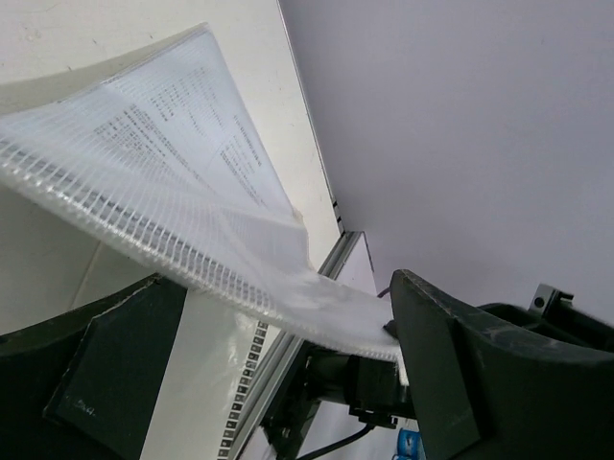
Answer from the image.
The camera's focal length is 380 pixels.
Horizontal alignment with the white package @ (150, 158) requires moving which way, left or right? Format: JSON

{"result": "left"}

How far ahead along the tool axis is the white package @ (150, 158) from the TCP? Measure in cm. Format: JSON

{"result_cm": 14.0}

